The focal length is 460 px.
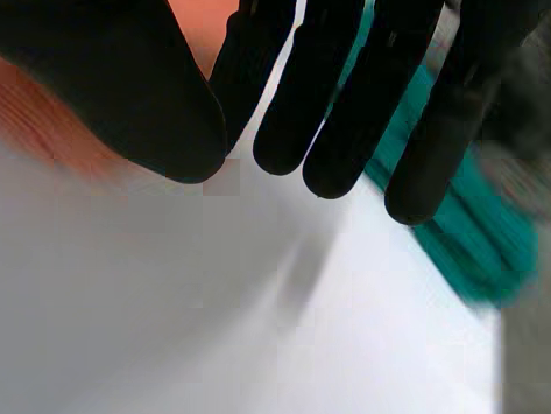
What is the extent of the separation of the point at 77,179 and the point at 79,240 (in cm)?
2.1

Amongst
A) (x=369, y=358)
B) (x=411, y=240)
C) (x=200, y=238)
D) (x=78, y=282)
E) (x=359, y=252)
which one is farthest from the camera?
(x=411, y=240)

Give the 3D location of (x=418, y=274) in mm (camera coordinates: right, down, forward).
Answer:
(75, 35, 241)

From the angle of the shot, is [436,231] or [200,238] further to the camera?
[436,231]

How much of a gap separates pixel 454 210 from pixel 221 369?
151 millimetres

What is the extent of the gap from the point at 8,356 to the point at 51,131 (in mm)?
67

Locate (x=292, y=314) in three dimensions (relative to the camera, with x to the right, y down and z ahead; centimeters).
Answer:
(0.6, 4.0, 16.9)

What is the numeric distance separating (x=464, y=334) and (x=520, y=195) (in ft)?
0.256

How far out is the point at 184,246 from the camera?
0.153 m

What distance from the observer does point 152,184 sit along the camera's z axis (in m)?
0.156

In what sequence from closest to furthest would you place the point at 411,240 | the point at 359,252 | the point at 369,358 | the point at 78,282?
the point at 78,282 → the point at 369,358 → the point at 359,252 → the point at 411,240

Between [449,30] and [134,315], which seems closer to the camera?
[134,315]

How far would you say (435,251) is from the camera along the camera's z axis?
25.3cm

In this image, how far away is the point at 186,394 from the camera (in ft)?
0.420

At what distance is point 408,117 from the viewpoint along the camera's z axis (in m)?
0.225

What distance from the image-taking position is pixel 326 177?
0.430ft

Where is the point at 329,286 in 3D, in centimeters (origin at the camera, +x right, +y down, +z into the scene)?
(2.2, 3.3, 19.1)

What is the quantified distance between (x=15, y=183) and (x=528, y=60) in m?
0.207

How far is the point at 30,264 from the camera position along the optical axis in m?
0.118

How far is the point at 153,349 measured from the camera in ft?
0.421

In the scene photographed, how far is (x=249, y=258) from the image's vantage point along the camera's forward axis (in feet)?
0.555

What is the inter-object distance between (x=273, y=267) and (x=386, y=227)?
0.091 metres
